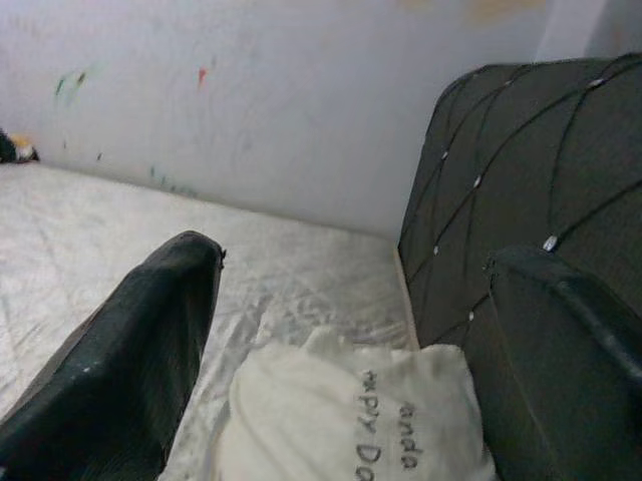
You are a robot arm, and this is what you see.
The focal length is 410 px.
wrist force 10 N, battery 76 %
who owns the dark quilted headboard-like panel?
Can't tell from the photo.
Need depth of the spot located at column 350, row 420 from the camera. [mm]
411 mm
how far is the spot located at column 350, row 420 from the point at column 585, row 295 in real life
[mm]
383 mm
Tell me the depth offset from the point at column 585, row 295 to the point at column 504, row 123. [mm]
565 mm
Estimate the distance between the camera and the point at column 322, row 454. [mm]
372 mm
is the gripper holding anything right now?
It doesn't look like it's gripping anything; the jaws are wide open.
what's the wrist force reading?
10 N
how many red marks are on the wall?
There is one red mark on the wall.
